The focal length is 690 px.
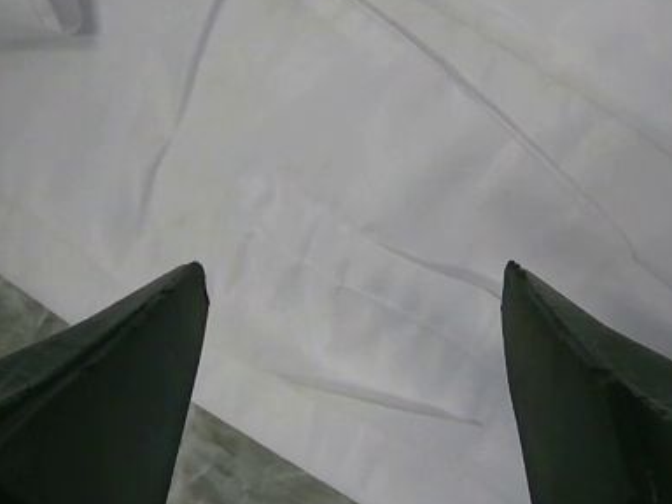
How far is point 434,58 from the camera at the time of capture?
0.799 ft

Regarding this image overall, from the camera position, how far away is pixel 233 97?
0.274 meters

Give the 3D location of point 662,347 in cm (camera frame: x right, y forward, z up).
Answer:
(11.3, 23.5, -3.3)

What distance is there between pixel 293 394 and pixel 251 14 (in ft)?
0.499

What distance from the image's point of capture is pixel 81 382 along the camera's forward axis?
0.092 m

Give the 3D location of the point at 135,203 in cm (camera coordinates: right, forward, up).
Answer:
(-8.6, 30.2, 2.1)

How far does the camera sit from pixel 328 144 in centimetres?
26.0

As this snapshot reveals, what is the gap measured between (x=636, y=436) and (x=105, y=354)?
2.73 inches

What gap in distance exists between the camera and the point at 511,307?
13.4 cm

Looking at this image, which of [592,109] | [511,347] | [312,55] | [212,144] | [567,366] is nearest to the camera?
[567,366]

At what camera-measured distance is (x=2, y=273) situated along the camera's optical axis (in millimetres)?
333

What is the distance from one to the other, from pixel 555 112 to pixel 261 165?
11.4 cm

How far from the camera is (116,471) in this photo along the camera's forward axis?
4.08 inches

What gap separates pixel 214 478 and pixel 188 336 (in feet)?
0.639

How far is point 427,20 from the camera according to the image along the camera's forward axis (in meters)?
0.240

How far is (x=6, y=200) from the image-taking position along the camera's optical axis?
32.4 centimetres

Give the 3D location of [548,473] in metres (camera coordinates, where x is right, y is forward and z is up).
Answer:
(0.033, 0.108, -0.034)

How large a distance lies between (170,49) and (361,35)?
85 millimetres

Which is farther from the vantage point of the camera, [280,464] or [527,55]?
[280,464]

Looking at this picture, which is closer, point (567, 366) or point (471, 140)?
point (567, 366)

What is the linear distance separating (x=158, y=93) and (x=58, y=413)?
0.224m

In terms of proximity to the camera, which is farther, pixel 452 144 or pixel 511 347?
pixel 452 144

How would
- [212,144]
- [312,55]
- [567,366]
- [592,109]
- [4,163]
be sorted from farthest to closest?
[4,163]
[212,144]
[312,55]
[592,109]
[567,366]
